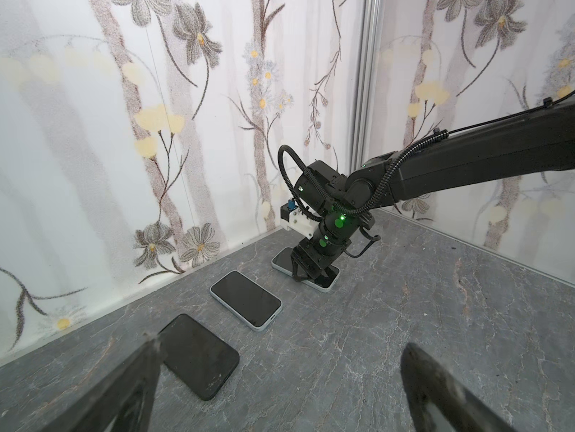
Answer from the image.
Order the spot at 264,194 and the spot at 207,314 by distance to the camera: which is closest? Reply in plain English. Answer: The spot at 207,314, it seems.
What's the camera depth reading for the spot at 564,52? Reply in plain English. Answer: That's 18.5 in.
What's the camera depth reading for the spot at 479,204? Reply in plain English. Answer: Depth: 25.7 in.
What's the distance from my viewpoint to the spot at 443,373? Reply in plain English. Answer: I'd estimate 2.9 in.
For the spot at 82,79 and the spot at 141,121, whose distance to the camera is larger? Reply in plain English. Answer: The spot at 141,121 is deeper.
